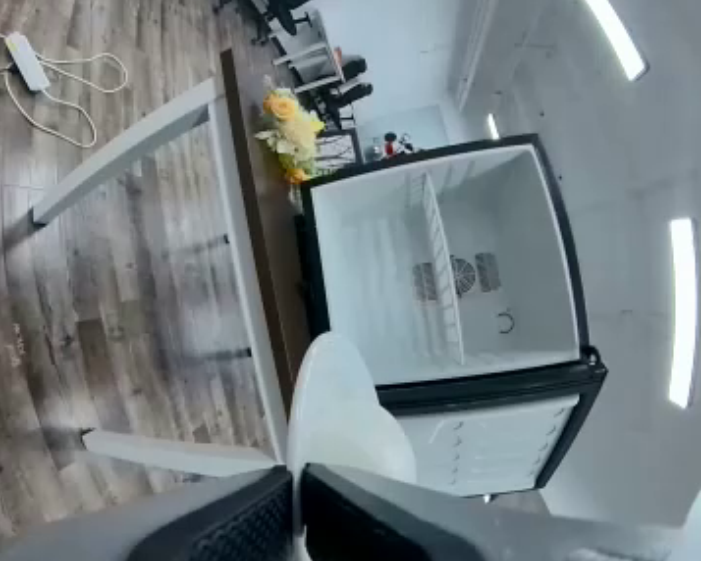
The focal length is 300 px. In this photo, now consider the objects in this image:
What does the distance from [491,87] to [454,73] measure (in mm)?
678

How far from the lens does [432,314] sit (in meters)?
0.693

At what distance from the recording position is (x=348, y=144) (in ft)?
2.468

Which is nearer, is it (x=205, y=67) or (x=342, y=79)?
(x=205, y=67)

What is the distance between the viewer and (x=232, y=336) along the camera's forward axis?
152.8cm

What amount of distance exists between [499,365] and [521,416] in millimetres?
97

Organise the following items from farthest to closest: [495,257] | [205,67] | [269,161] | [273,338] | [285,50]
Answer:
[285,50]
[205,67]
[495,257]
[269,161]
[273,338]

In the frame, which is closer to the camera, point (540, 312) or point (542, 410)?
point (542, 410)

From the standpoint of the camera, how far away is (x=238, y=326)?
5.270 feet

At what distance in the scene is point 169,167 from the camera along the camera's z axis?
4.102 ft

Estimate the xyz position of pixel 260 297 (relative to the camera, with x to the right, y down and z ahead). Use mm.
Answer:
(-141, 25, 449)

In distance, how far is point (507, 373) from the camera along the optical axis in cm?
44.7

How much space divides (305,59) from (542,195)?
467.1 centimetres

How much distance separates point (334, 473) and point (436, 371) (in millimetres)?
439

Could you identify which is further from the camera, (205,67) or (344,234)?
(205,67)

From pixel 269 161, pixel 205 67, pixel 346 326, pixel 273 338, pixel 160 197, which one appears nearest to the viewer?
pixel 273 338

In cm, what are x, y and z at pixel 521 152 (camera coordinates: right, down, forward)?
(32.0, -24.4, 51.7)

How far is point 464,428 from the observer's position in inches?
18.33

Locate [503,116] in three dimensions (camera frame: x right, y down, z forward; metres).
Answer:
(2.607, -2.792, 4.621)

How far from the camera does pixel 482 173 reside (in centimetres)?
58.2

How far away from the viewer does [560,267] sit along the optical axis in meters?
0.470

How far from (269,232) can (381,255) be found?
0.346 metres

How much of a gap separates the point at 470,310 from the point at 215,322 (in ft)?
3.990
